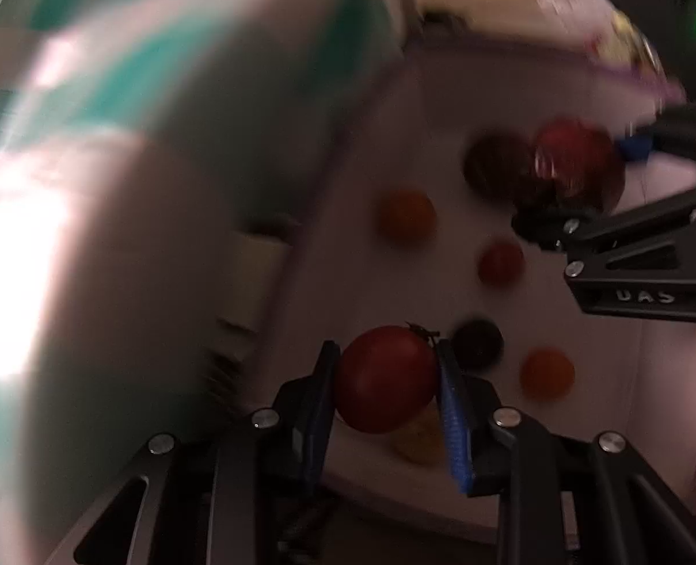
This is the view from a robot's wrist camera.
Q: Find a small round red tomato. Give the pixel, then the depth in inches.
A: (383,377), 3.8 inches
